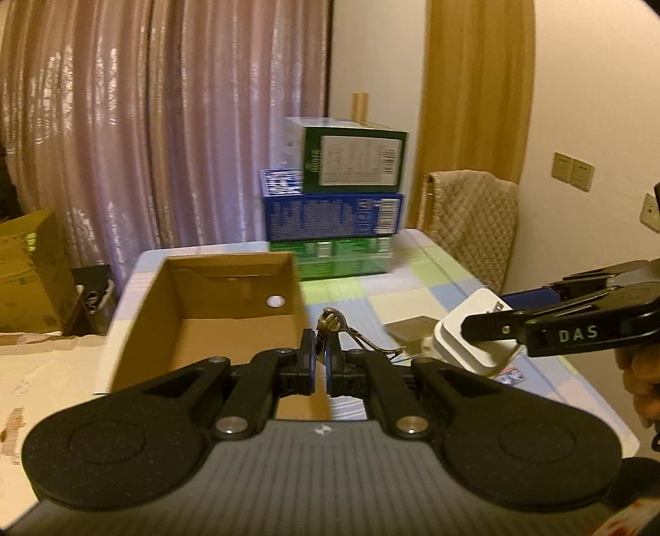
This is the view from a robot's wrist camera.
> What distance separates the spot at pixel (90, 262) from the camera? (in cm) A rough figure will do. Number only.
141
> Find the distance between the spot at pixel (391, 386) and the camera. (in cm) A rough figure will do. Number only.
8
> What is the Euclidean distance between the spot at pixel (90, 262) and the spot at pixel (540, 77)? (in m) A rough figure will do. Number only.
2.31
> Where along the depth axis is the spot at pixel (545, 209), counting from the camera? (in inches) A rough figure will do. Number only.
34
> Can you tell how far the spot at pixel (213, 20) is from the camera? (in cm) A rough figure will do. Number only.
105
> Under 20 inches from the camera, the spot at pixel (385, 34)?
no
